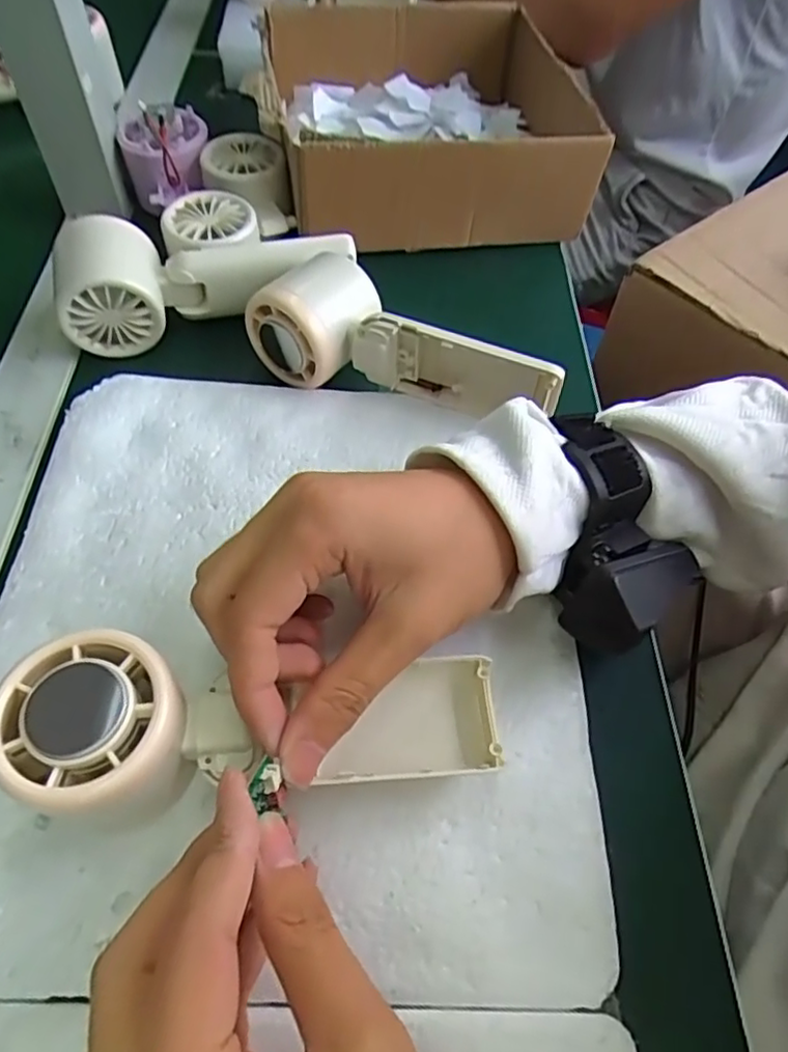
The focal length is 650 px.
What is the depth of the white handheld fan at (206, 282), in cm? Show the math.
Endpoints: (56, 236), (356, 258)
Actual span ≈ 17.3 cm
Span in the image = sqrt((356 - 56)^2 + (258 - 236)^2) = 301 px
Distance = focal length * actual span / span in the image = 650 * 17.3 / 301 = 37.4 cm
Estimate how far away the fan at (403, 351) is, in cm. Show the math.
Endpoints: (245, 325), (564, 372)
Actual span ≈ 16.5 cm
Span in the image = sqrt((564 - 245)^2 + (372 - 325)^2) = 322 px
Distance = focal length * actual span / span in the image = 650 * 16.5 / 322 = 33.3 cm
